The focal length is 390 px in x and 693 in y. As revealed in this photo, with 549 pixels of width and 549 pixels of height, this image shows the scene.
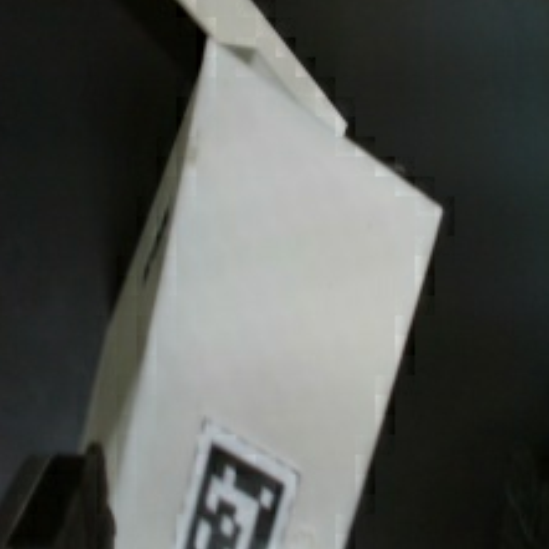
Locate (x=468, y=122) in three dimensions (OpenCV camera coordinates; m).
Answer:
(0.129, -0.057, 0.261)

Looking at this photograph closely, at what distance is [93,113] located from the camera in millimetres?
228

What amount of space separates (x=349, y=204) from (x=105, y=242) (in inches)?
7.68

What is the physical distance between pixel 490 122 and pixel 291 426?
233 millimetres

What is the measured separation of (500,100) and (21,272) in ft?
1.017

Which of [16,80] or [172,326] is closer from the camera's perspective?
[172,326]

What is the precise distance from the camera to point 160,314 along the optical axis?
0.281 ft

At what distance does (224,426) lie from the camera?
93mm

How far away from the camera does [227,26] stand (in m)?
0.210

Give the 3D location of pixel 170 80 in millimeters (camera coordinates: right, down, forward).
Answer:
(-62, -65, 235)

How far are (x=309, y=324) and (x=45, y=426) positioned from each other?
228 millimetres

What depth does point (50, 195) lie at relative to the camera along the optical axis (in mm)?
231

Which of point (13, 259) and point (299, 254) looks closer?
point (299, 254)

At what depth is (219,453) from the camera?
0.094 m

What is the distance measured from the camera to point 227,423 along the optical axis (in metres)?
0.093

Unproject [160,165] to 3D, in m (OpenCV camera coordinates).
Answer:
(-0.070, -0.038, 0.243)

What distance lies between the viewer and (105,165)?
0.771 feet

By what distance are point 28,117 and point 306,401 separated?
0.663 feet

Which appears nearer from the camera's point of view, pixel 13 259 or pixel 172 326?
pixel 172 326

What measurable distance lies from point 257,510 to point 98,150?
0.182 metres

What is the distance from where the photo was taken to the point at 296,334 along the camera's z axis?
93 millimetres
